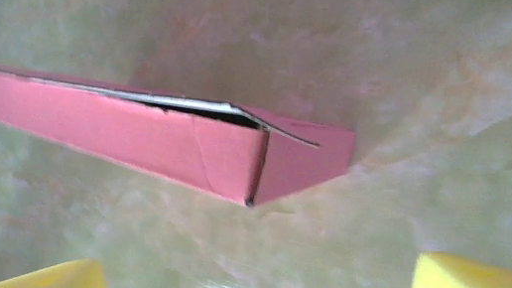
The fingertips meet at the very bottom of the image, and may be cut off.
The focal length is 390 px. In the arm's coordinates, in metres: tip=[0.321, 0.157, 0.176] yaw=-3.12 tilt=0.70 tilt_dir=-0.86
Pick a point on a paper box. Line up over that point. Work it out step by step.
Paper box: pixel (151, 137)
Going straight down, the gripper lands at: (385, 201)
Gap right in the image: about -0.060 m
Gap up in the image: about 0.036 m
Image right, in the arm's axes = (cos(yaw), sin(yaw)) = (cos(-3.12), sin(-3.12)) = (-1.000, -0.022)
Image up, in the arm's axes = (-sin(yaw), cos(yaw)) = (0.022, -1.000)
Move = gap right * image right + gap up * image up = -0.060 * (-1.000, -0.022) + 0.036 * (0.022, -1.000) = (0.061, -0.035) m
Target = tip + move = (0.321, 0.157) + (0.061, -0.035) = (0.382, 0.122) m
Length of the move = sqrt(0.061^2 + (-0.035)^2) = 0.070 m
Already lined up (within 0.02 m)? 0.070 >= 0.02, so no
